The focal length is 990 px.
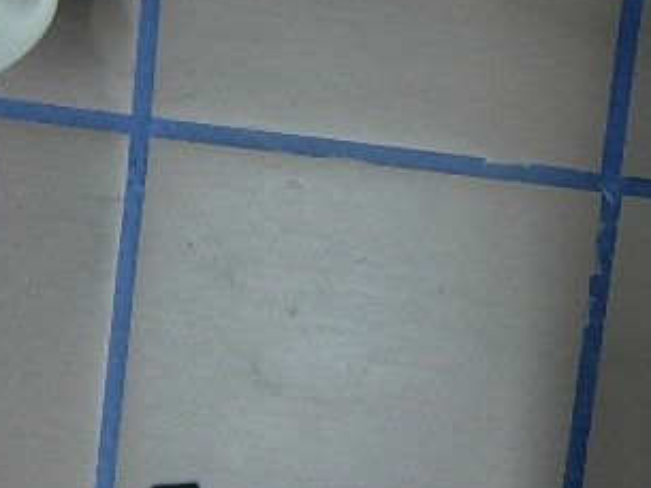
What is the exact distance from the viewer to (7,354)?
54.2 cm

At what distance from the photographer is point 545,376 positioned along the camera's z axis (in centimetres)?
49.7

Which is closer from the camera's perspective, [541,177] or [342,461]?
[541,177]

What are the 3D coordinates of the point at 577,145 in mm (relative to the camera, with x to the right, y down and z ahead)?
(123, -48, 474)

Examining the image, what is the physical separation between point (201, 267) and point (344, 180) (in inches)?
3.40

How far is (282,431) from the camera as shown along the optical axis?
1.720 feet

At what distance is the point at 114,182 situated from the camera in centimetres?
51.7

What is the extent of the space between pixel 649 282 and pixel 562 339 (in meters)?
0.052

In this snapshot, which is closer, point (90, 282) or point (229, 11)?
point (229, 11)

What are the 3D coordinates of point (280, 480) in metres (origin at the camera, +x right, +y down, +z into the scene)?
(-0.022, 0.121, 0.529)

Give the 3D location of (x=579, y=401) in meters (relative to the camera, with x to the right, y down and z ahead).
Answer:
(0.127, 0.079, 0.496)

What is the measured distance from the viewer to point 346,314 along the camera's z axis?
50.8cm

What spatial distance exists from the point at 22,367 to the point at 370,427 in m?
0.184

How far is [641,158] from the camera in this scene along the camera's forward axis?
470 mm

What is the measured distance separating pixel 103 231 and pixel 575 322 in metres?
0.244

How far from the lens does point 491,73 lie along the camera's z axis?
1.559ft

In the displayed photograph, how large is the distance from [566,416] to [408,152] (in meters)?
0.155

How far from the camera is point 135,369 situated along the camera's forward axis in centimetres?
53.2

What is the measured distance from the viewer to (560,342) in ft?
1.616

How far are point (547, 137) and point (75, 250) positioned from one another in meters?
0.247

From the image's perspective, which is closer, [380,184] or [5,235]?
[380,184]
